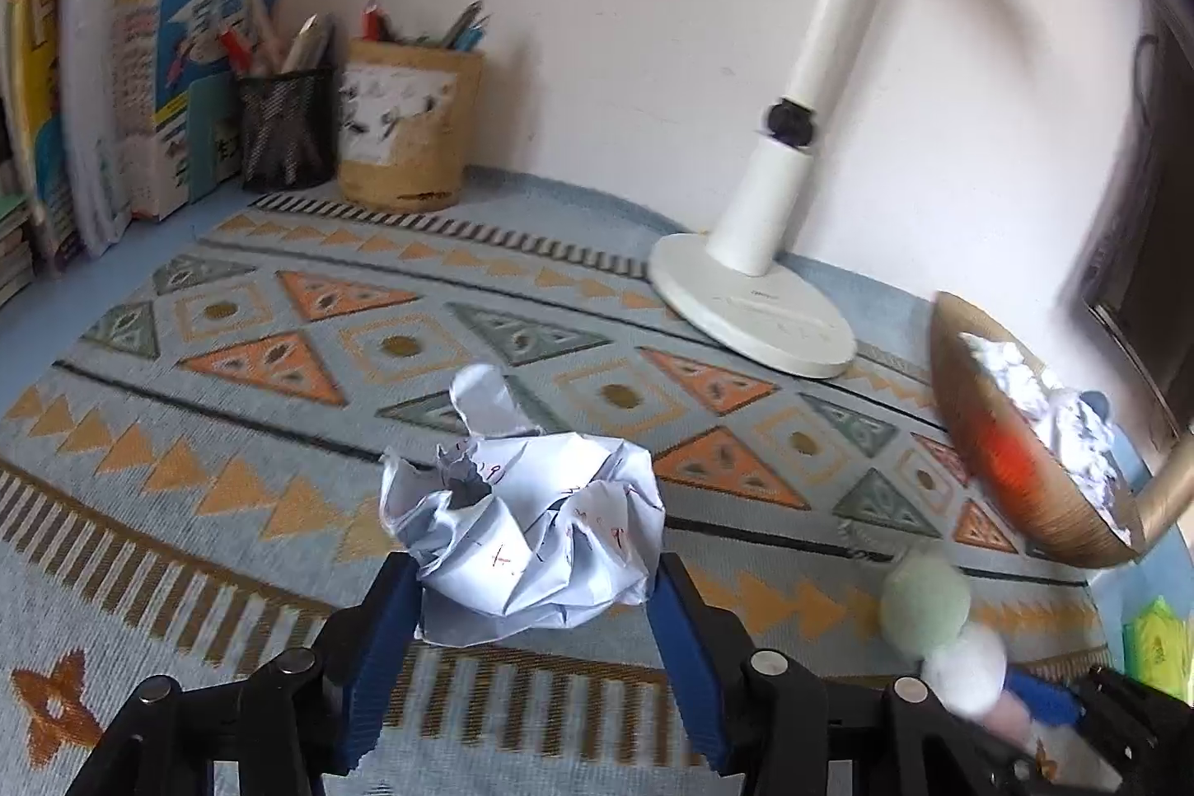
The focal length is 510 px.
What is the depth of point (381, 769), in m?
0.10
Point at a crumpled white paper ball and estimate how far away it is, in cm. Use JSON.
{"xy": [536, 535], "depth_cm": 10.0}
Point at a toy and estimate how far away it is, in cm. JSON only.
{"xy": [927, 609], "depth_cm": 14.1}
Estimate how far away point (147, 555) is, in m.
0.12
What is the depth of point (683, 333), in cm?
27.9
